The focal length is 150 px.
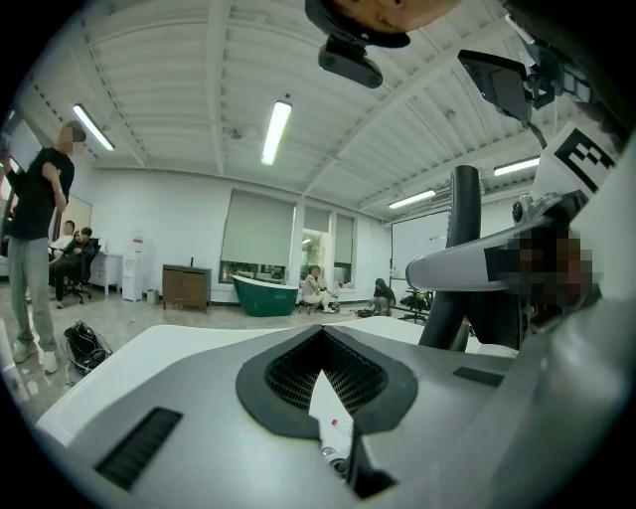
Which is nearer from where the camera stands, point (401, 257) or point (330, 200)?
point (401, 257)

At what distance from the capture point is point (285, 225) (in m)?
3.402

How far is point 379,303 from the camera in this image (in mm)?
2881

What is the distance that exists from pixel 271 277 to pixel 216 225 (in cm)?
163.5

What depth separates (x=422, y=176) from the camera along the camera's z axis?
2.347 metres

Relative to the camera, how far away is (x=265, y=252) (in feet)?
10.413

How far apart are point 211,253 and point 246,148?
2.067 meters

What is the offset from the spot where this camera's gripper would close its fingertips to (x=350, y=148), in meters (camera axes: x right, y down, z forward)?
(0.416, -1.553, 1.781)

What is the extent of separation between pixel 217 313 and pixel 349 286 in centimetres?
312.2

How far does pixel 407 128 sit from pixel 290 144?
1.749 m

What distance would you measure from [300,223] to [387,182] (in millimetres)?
2142

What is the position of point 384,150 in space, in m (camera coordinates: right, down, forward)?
(1.008, -1.629, 2.022)

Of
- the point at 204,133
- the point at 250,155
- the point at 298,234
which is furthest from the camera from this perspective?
the point at 298,234

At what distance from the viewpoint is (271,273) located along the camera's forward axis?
3.254 meters

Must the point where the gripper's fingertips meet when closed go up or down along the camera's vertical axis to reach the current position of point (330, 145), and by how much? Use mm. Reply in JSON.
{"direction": "up", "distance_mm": 1741}

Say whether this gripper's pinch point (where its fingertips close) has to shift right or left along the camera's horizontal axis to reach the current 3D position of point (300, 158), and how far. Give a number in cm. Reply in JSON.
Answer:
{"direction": "left", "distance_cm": 36.7}

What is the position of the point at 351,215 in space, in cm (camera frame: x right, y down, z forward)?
(87.4, -107.3, 418.9)

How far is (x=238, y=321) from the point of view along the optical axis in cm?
199.8

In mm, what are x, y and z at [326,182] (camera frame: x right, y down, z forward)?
(123, -1543, 3117)

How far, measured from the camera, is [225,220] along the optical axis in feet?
9.032

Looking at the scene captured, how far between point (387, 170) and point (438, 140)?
106.5 cm

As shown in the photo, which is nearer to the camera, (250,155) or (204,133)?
(204,133)

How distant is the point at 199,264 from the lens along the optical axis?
2.484m

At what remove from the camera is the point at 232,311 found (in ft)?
7.730

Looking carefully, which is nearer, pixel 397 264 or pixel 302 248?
pixel 397 264

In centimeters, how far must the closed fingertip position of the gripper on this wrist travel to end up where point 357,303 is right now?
412.2

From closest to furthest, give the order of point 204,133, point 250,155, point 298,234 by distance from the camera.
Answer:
1. point 204,133
2. point 250,155
3. point 298,234
